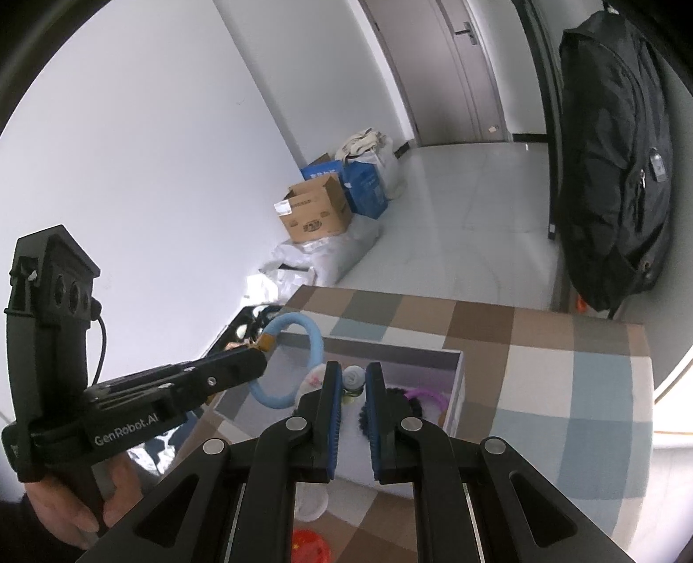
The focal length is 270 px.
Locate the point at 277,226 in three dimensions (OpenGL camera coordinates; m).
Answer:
(-0.320, 0.258, -1.214)

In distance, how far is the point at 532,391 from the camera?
164 mm

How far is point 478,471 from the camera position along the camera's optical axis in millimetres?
56

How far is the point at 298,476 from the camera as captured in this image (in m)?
0.062

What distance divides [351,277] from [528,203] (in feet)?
3.009

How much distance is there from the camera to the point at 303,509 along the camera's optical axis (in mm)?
157

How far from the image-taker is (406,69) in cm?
173.9

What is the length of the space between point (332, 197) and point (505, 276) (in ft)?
2.368

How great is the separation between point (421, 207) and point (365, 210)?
299mm

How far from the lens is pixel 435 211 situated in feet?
4.149

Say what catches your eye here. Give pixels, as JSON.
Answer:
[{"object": "purple ring", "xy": [423, 393]}]

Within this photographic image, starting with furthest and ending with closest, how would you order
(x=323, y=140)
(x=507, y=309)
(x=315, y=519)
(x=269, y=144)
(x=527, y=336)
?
(x=323, y=140)
(x=269, y=144)
(x=507, y=309)
(x=527, y=336)
(x=315, y=519)

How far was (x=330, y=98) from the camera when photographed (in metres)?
1.408

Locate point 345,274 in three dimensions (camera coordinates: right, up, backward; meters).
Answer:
(-0.004, 0.030, -1.121)

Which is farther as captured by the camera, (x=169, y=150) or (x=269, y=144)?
(x=269, y=144)

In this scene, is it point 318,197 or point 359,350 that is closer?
point 359,350

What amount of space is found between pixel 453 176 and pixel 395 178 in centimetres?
38.1

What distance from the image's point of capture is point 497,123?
1.690 metres
